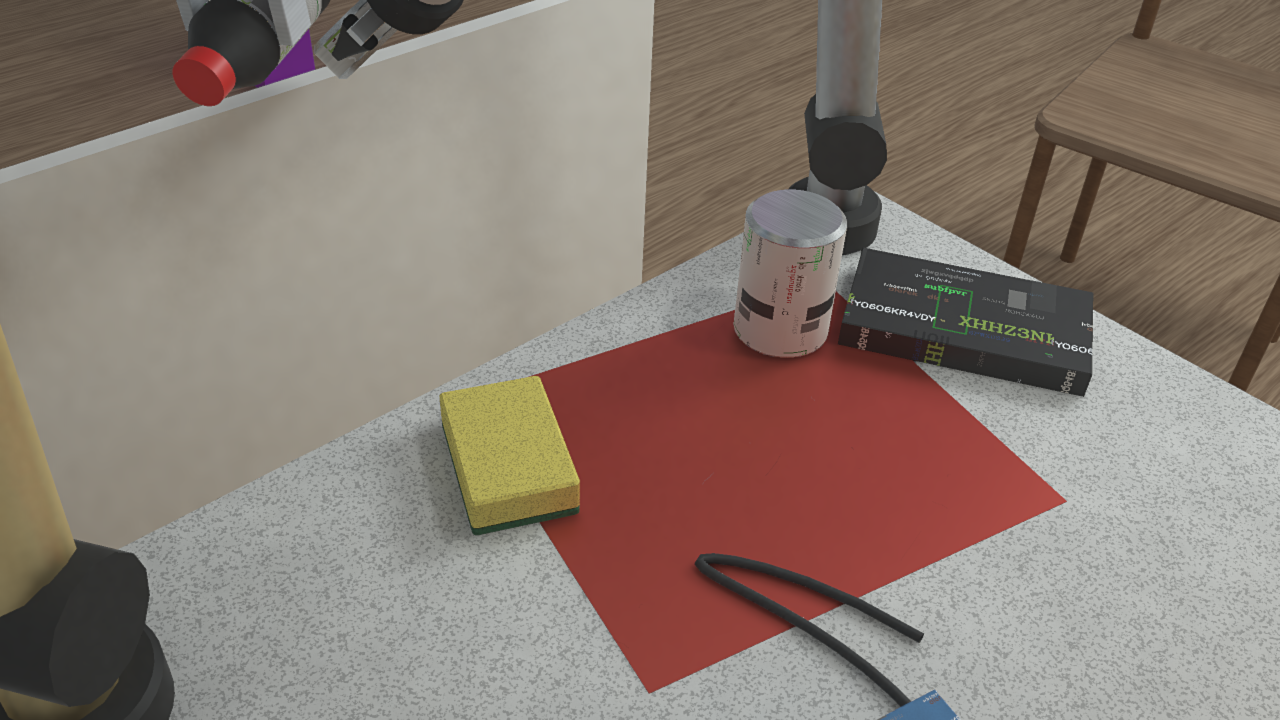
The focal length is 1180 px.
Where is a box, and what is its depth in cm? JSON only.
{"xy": [971, 321], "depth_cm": 90.9}
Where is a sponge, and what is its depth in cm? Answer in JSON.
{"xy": [508, 455], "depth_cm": 77.0}
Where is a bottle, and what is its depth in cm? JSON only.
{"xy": [231, 48], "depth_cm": 64.7}
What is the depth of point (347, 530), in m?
0.757
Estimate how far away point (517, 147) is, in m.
1.206
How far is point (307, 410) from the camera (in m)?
1.194
